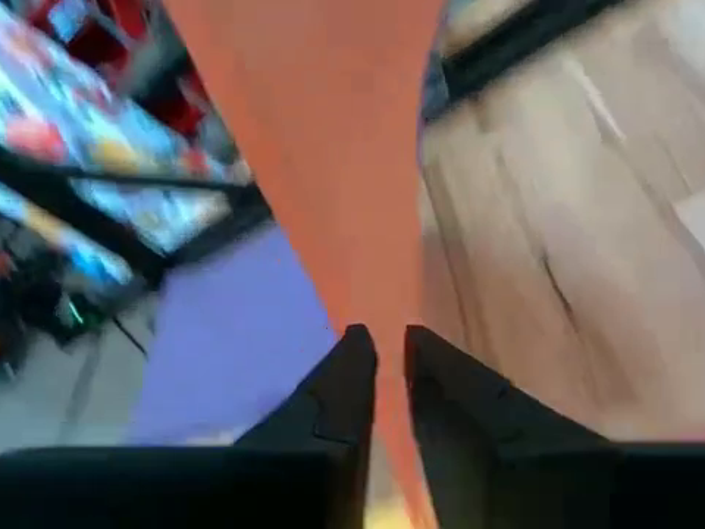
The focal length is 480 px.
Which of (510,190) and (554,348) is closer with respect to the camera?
(554,348)

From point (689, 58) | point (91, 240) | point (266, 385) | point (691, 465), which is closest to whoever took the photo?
point (691, 465)

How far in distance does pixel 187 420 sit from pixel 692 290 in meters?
0.446

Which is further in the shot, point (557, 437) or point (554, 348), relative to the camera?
point (554, 348)

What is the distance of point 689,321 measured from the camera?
0.260 m

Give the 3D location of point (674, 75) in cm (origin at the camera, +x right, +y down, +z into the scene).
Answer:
(23.8, -13.9, 35.2)

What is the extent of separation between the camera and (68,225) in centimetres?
57.7

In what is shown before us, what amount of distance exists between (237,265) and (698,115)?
47.9 cm

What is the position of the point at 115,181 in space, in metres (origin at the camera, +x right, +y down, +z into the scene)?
(-0.275, -0.096, 0.550)

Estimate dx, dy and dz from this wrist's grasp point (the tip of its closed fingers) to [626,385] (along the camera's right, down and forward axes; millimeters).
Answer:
(140, 47, 152)

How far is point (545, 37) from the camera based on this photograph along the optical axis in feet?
1.498

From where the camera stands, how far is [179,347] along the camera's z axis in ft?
1.893

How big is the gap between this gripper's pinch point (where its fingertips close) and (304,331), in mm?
349

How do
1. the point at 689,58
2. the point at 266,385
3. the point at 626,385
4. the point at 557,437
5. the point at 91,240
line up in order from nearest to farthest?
the point at 557,437 < the point at 626,385 < the point at 689,58 < the point at 266,385 < the point at 91,240

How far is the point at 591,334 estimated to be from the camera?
0.946 ft

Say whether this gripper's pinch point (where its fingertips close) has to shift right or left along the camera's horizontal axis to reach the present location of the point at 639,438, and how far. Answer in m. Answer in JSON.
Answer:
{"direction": "right", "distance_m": 0.138}

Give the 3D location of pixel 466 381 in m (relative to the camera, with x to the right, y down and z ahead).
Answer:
(0.018, 0.019, 0.076)

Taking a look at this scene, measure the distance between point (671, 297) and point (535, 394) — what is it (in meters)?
0.095

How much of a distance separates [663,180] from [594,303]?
0.098m

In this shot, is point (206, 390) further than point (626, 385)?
Yes

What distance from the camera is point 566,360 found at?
0.947ft

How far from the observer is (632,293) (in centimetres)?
28.7

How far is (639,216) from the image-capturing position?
31.0 centimetres

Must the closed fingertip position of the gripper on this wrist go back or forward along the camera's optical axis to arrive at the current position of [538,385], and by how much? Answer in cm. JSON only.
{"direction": "forward", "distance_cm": 18.2}

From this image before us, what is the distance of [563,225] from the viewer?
0.342 m

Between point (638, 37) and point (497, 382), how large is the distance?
43.4 centimetres

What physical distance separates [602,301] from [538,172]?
131 millimetres
